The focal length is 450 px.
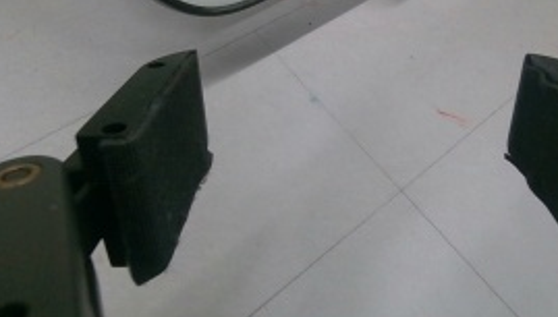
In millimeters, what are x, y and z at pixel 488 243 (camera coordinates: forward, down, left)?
(157, 31, -76)

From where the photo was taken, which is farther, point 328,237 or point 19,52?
point 19,52

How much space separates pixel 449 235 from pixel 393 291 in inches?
1.17

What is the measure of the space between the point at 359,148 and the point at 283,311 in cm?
6.6

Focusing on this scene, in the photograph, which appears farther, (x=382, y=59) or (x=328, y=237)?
(x=382, y=59)

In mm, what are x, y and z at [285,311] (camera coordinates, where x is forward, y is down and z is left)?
(146, 48, -2)

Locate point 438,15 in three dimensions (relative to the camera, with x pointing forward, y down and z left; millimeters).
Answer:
(206, -69, -77)

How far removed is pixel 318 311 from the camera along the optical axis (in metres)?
0.15

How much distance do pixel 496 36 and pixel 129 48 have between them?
0.544 ft

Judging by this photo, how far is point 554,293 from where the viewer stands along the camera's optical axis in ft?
0.49

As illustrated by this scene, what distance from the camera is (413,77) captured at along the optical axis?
18.8 centimetres

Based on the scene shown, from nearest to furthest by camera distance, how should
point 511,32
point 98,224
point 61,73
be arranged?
point 98,224 < point 61,73 < point 511,32

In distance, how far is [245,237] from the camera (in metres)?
0.16

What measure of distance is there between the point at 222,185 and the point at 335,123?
4.9cm

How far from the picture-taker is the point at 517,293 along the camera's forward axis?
0.15 m

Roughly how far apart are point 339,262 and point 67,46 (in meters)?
0.14

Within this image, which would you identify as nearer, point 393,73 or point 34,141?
point 34,141

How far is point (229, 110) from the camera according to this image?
177 millimetres

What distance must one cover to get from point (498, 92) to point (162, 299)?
6.12 inches

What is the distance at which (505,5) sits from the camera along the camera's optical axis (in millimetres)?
212

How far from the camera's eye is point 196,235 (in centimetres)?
15.6

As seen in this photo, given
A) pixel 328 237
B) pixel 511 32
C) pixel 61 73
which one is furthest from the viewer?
pixel 511 32

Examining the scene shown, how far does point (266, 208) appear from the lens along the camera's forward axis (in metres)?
0.16
